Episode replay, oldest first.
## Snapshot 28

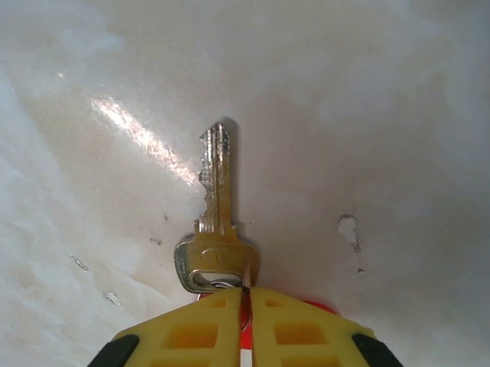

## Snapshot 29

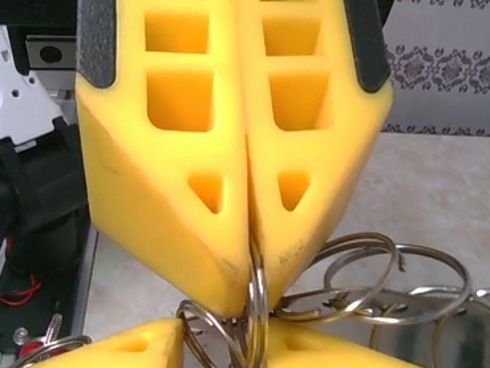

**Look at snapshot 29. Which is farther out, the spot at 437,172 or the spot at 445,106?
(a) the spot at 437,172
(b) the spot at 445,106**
(b) the spot at 445,106

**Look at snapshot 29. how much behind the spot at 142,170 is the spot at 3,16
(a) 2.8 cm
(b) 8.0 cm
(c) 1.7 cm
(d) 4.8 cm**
(d) 4.8 cm

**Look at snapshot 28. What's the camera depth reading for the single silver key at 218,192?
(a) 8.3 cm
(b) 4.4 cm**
(a) 8.3 cm

